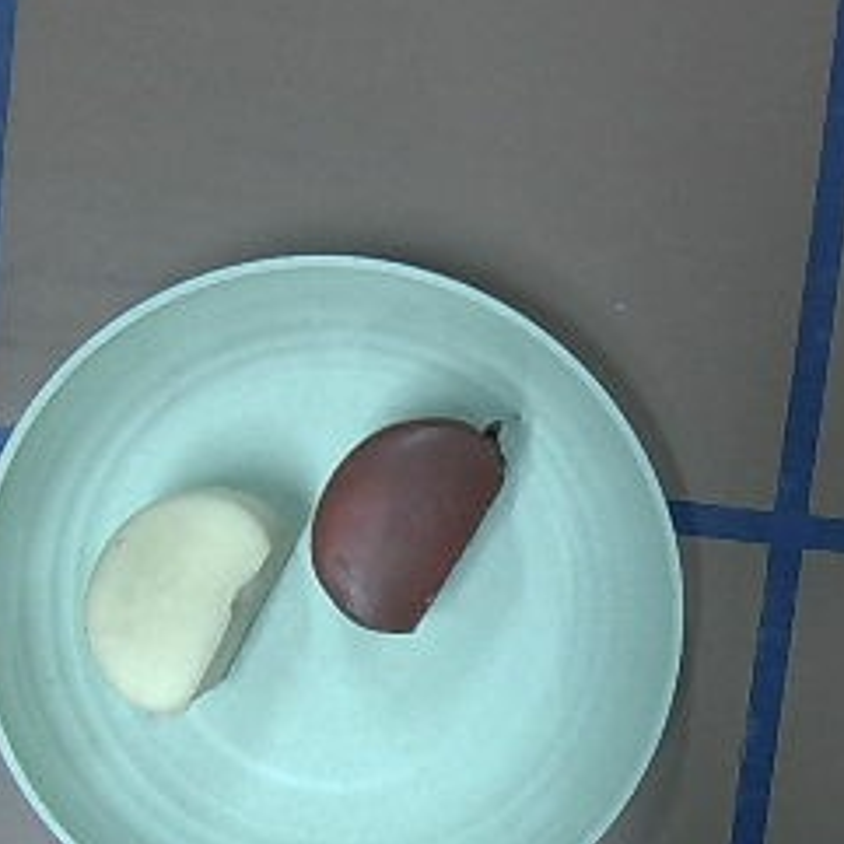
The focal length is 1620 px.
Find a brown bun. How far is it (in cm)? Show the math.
Location: (393, 520)
Edges: (340, 610), (455, 422)
Size in the image = sqrt((455 - 340)**2 + (610 - 422)**2) = 220 px
Real size ~ 6.0 cm
Distance = focal length * real size / size in the image = 1620 * 6.0 / 220 = 44.2 cm
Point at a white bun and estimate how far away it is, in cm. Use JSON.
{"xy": [180, 600], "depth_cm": 43.7}
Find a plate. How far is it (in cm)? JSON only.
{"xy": [369, 835], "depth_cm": 48.2}
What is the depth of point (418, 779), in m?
0.483
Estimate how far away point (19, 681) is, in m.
0.462
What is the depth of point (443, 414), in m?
0.473
